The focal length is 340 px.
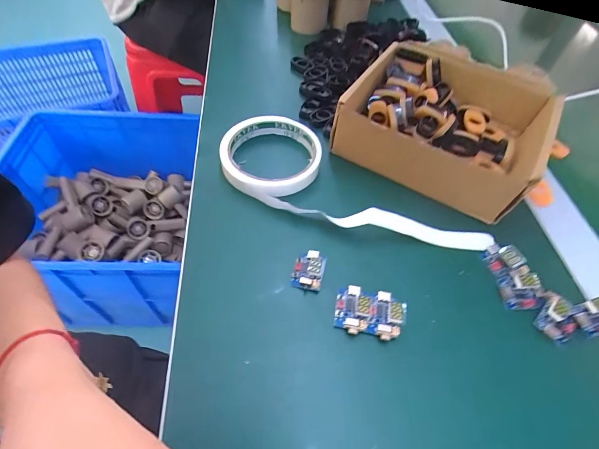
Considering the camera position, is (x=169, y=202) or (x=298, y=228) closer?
(x=298, y=228)

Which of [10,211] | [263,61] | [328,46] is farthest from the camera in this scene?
[263,61]

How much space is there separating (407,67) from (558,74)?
1.111m

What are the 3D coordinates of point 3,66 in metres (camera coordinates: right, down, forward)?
(-0.936, -0.500, 1.052)

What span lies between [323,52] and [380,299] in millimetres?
323

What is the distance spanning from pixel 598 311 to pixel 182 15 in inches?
32.49

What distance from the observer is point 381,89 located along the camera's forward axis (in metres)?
0.342

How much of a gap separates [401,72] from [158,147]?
78.7 cm

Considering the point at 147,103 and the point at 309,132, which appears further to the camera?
the point at 147,103

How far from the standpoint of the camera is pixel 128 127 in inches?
35.24

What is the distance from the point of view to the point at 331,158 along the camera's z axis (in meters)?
0.337

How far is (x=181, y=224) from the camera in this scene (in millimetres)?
983

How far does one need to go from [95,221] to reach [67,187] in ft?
0.358

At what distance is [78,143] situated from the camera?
0.913 meters

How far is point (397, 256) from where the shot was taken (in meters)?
0.266

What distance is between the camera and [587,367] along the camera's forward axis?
8.98 inches

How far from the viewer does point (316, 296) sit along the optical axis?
0.248 m

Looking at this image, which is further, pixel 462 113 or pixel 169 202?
pixel 169 202

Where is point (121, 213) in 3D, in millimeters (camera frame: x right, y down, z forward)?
(-499, -32, 943)

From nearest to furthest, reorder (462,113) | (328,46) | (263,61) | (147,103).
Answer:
(462,113) < (328,46) < (263,61) < (147,103)

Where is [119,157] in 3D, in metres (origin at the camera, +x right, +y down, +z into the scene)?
(-0.517, -0.192, 0.962)

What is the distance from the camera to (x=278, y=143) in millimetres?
348

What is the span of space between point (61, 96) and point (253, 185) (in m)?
1.224
